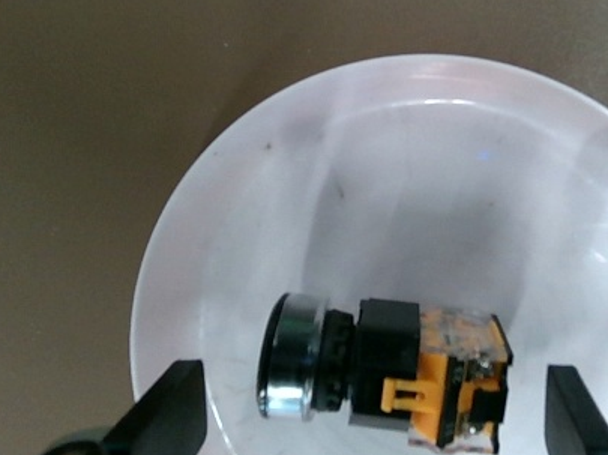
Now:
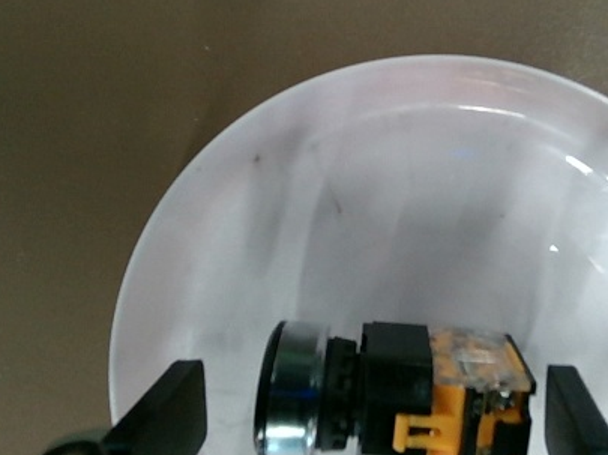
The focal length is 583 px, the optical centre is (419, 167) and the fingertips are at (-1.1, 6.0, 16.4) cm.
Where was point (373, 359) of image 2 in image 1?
[366, 330]
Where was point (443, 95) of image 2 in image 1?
[440, 92]
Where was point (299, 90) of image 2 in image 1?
[307, 84]
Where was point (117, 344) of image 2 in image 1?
[139, 312]
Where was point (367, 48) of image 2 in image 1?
[371, 47]
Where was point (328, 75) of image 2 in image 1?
[333, 71]
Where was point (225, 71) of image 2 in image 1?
[243, 66]
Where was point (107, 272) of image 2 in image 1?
[132, 245]
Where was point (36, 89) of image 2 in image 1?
[73, 80]
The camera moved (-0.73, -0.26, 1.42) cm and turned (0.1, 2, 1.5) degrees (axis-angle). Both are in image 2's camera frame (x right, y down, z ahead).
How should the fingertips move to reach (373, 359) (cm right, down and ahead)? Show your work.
Match in image 1: (366, 330)
Lens distortion: small
With the camera's turn undone = (366, 330) rotated by (-0.1, -2, -1.5) degrees = (350, 333)
Disparity in y = 333 − 359 = -26 px
Pixels from centre = 333 − 167 = 166 px
Depth = (focal length × move down − pixels from centre × move ahead) / disparity = (583 × (-0.26) − 166 × 1.42) / (-26) = (-151.58 − 235.72) / (-26) = -387.3 / (-26) = 14.9 cm
Right of the camera = (x − centre x) × depth / focal length = (373 − 419) × 14.9 / 583 = -1.2 cm
Down from the camera = (y − centre y) × depth / focal length = (359 − 167) × 14.9 / 583 = 4.9 cm
From the fingertips = (right, down, depth) − fingertips = (-1.2, 4.9, 14.9) − (-1.1, 6.0, 16.4) = (-0.1, -1.1, -1.5) cm
If I closed now, would that point be between the fingertips? maybe
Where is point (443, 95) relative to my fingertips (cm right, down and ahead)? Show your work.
Match in image 1: (440, 92)
Lens distortion: small
With the camera's turn undone = (440, 92) rotated by (-0.1, -2, -1.5) degrees = (418, 93)
Disparity in x = 418 − 443 = -25 px
Pixels from centre = 418 − 419 = -1 px
Depth = (focal length × move right − pixels from centre × move ahead) / disparity = (583 × (-0.73) − (-1) × 1.42) / (-25) = (-425.59 − (-1.42)) / (-25) = -424.17 / (-25) = 17.0 cm
Right of the camera = (x − centre x) × depth / focal length = (443 − 419) × 17.0 / 583 = 0.7 cm
Down from the camera = (y − centre y) × depth / focal length = (95 − 167) × 17.0 / 583 = -2.1 cm
From the fingertips = (right, down, depth) − fingertips = (0.7, -2.1, 17.0) − (-1.1, 6.0, 16.4) = (1.8, -8.1, 0.6) cm
If I closed now, would that point be between the fingertips? no
